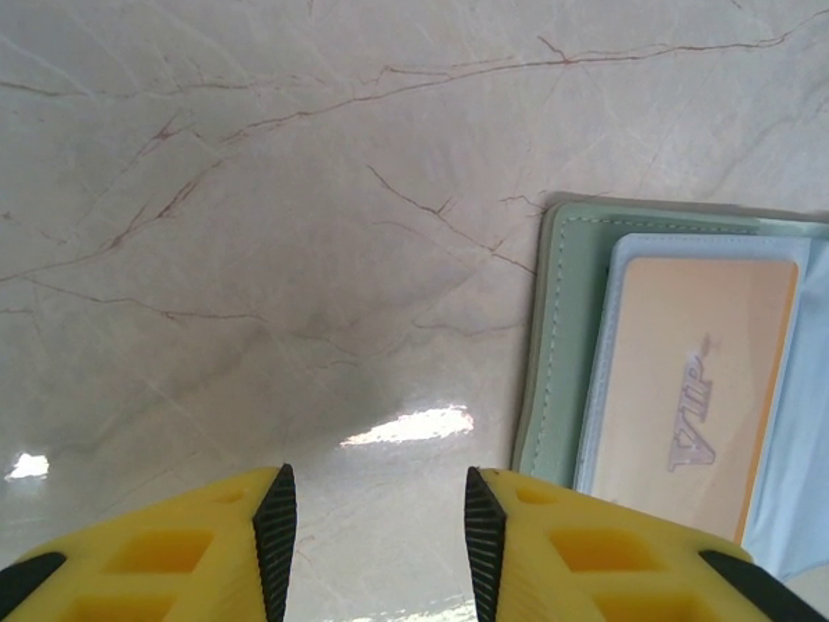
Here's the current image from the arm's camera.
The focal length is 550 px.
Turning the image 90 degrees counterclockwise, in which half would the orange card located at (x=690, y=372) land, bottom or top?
top
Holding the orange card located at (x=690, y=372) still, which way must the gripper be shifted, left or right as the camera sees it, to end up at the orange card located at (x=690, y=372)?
right
